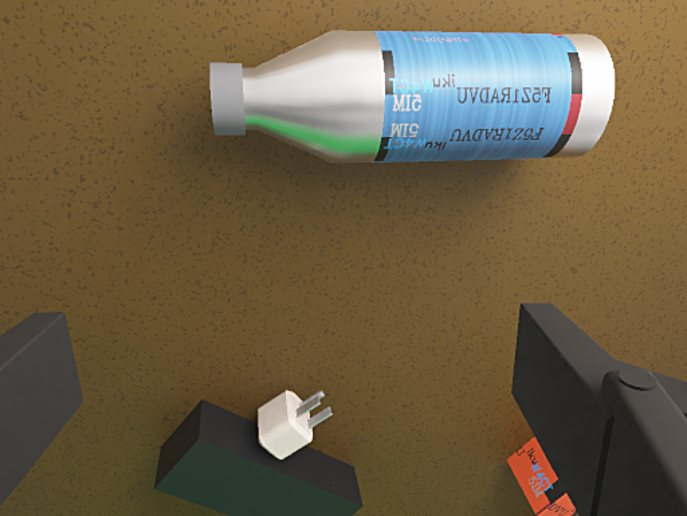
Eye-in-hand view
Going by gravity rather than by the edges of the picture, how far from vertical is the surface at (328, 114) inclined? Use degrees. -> 66
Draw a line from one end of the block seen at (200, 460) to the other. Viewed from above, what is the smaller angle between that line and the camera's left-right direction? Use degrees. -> 40
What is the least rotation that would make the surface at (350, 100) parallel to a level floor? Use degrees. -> 12
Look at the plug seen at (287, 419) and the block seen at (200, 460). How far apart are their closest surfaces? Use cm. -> 0.5
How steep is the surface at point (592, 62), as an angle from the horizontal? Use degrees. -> 44
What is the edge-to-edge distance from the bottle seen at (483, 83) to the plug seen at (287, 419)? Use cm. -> 15.8
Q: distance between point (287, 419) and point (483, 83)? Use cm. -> 22.2
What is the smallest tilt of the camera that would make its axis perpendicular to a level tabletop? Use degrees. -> 31
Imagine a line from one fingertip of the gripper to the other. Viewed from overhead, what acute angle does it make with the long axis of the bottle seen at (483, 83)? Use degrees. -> 3
